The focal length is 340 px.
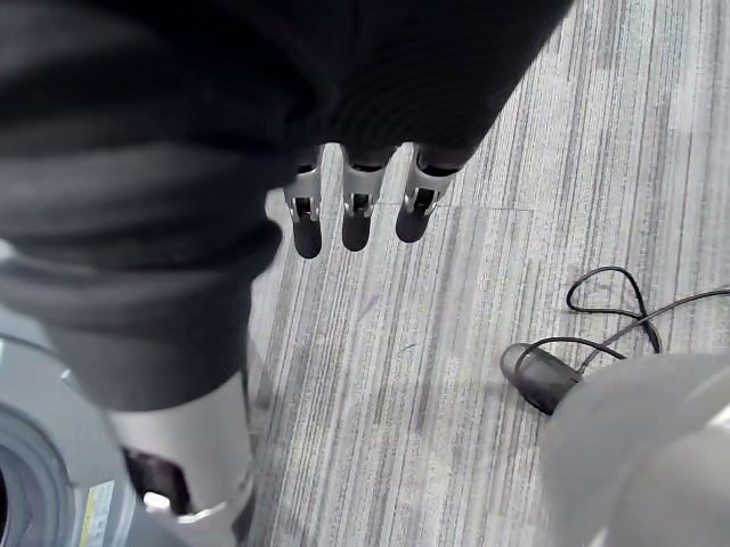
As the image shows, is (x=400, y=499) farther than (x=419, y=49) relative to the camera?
Yes

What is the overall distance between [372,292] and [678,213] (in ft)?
1.56

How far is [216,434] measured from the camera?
2.77 inches

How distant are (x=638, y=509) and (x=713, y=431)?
0.06 m

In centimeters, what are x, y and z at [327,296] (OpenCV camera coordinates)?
(-5.1, 1.9, 65.7)

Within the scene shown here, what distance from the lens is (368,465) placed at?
0.58m

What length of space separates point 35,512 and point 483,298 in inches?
24.76

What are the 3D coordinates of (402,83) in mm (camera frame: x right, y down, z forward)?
(8, -34, 59)

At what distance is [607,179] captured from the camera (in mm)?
544

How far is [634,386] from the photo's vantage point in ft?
0.77

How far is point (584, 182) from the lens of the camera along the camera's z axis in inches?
21.79

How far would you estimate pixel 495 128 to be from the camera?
613 millimetres

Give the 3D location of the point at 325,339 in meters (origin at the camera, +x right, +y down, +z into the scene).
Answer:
(-0.054, 0.097, 0.643)

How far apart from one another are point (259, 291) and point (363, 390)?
290 mm

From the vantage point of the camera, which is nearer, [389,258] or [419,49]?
[419,49]

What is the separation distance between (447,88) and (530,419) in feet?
1.87

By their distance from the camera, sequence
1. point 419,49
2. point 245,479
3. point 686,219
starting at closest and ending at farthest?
point 419,49 < point 245,479 < point 686,219

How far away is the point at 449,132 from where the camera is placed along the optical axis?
7.6 cm

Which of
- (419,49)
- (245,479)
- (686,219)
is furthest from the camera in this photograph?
(686,219)

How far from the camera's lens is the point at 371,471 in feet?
1.89

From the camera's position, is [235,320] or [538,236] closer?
[235,320]

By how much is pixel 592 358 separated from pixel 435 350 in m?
0.23

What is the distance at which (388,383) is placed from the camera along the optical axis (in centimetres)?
59.4
